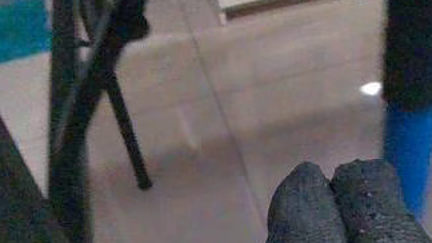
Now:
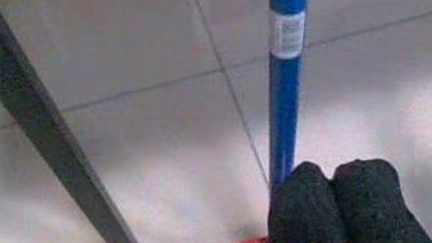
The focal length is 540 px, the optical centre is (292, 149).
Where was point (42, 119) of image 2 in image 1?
out of view
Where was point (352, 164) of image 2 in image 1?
on the gripper
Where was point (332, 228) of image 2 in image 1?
on the gripper
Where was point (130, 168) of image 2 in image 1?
out of view
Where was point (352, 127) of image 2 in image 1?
out of view
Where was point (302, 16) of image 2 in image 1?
out of view
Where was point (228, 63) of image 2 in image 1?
out of view
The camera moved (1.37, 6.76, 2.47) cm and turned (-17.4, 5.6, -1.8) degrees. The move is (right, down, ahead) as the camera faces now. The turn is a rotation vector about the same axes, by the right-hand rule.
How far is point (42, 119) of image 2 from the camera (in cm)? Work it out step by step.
Match in image 1: out of view, so can't triangulate
Estimated depth ≈ 36.6 cm
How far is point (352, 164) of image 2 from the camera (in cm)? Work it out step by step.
Match in image 1: it moves with the camera, so can't triangulate
Estimated depth ≈ 9.6 cm
